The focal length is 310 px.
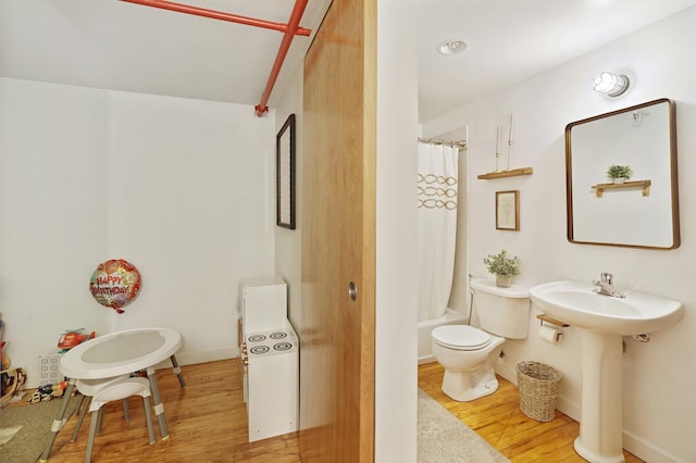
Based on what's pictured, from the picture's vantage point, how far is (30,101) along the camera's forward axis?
7.68 ft

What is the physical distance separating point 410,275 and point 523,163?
6.35ft

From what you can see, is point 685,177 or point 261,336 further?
point 261,336

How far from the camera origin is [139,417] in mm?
2070

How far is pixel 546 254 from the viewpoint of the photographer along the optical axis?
88.4 inches

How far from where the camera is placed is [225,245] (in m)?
2.88

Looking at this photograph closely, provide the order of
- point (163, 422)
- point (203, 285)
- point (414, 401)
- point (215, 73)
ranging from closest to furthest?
point (414, 401), point (163, 422), point (215, 73), point (203, 285)

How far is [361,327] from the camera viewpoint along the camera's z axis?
0.95 m

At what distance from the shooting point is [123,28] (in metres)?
1.72

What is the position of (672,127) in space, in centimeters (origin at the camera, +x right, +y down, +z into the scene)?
(167, -53, 159)

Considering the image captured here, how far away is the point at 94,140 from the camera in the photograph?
2.49 m

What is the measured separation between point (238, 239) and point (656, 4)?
313 cm

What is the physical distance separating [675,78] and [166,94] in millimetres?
3383

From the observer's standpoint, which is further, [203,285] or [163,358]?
[203,285]

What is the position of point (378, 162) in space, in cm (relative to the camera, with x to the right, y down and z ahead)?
(10, -21, 95)

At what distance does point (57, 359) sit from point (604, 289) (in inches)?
149

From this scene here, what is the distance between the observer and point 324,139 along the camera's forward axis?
1372 mm

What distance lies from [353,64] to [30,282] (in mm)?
2934

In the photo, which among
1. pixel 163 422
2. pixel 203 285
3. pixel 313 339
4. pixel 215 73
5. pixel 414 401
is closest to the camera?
pixel 414 401

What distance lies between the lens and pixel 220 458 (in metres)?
1.72

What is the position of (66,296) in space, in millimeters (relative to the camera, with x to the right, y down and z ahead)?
(-2215, 510, 2445)

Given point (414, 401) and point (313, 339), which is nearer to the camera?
point (414, 401)

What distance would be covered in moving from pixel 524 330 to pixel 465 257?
0.85 metres
